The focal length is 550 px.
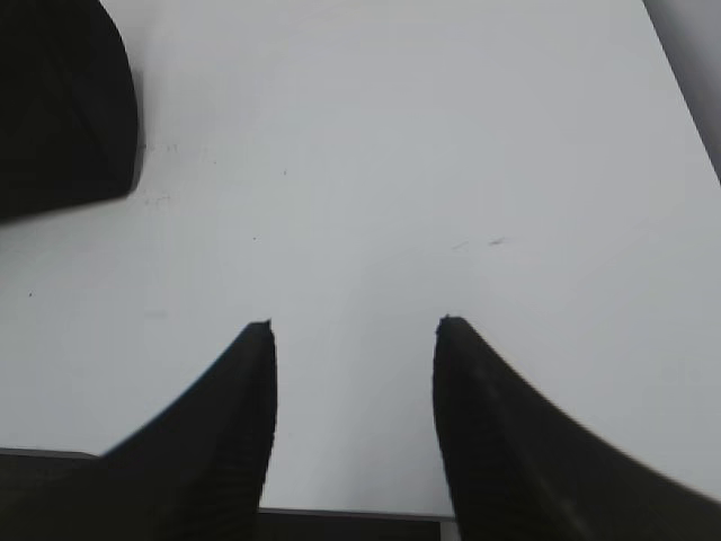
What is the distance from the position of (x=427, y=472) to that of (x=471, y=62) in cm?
34.1

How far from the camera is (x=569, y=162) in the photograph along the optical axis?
42.5cm

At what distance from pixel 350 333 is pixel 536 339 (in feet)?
0.386

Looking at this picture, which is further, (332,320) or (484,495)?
(332,320)

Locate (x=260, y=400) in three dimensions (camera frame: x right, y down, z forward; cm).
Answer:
(-1.9, 2.7, 10.0)

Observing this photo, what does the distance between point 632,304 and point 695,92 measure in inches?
9.34

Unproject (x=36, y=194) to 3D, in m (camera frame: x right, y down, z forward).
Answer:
(-0.226, -0.038, 0.386)

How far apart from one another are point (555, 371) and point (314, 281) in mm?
163

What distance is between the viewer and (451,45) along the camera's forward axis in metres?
0.496

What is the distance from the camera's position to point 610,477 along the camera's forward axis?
0.066m

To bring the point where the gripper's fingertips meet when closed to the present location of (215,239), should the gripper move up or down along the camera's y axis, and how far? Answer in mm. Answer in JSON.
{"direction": "up", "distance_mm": 33}

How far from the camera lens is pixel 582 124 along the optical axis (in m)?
0.445

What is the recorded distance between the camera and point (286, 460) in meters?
0.314

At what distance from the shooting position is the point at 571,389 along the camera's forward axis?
1.094 ft

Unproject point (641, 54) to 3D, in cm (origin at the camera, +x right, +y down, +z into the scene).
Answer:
(24.3, -17.1, 48.8)

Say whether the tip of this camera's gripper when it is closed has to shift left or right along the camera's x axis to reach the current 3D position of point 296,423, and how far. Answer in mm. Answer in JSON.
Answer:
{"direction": "left", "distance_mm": 38}

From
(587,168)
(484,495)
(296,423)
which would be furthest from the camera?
(587,168)

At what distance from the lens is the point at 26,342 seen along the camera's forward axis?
352 mm

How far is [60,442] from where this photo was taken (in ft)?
1.052

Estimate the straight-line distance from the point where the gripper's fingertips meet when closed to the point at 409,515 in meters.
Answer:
0.216

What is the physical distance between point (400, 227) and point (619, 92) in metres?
0.229

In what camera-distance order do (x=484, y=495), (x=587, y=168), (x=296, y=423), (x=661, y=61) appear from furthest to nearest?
1. (x=661, y=61)
2. (x=587, y=168)
3. (x=296, y=423)
4. (x=484, y=495)

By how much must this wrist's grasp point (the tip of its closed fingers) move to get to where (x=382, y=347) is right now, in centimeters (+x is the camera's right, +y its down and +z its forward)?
(1.3, 3.6, 22.7)

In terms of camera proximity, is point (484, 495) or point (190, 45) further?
point (190, 45)

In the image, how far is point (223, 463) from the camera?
0.076 metres

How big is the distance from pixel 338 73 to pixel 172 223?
193 millimetres

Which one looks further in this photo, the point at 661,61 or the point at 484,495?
the point at 661,61
